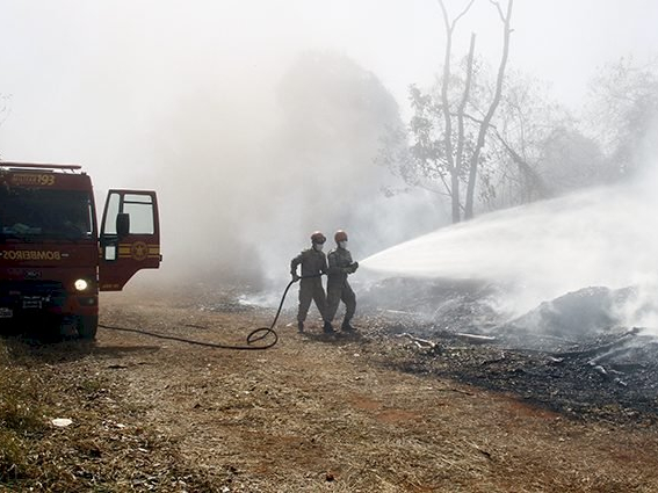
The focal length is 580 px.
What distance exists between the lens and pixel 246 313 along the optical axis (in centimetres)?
1463

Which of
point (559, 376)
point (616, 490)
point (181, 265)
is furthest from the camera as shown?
point (181, 265)

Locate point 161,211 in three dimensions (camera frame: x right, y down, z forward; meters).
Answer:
(-10.58, -2.21, 37.30)

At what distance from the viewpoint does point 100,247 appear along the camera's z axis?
941cm

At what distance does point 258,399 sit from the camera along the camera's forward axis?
20.6 ft

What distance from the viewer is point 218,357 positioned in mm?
8614

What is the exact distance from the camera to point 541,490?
4.16m

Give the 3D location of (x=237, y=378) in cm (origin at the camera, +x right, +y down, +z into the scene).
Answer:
(-113, 163, 722)

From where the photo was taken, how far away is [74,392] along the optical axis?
605 centimetres

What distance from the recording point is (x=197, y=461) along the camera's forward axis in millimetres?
4365

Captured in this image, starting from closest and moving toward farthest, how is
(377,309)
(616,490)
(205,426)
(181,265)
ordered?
(616,490), (205,426), (377,309), (181,265)

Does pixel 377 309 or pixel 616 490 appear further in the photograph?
pixel 377 309

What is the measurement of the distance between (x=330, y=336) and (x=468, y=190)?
616 inches

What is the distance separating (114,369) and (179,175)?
1245 inches

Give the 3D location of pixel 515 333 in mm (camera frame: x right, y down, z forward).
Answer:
(3377, 1572, 10334)

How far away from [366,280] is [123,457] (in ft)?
48.4

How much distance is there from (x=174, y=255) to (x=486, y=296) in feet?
74.5

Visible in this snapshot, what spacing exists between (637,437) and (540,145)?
100 ft

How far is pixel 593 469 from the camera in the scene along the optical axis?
454 cm

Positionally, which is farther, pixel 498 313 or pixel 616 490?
pixel 498 313

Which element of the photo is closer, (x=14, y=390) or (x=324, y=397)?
(x=14, y=390)

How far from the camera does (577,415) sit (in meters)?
5.97

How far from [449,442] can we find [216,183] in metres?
33.5
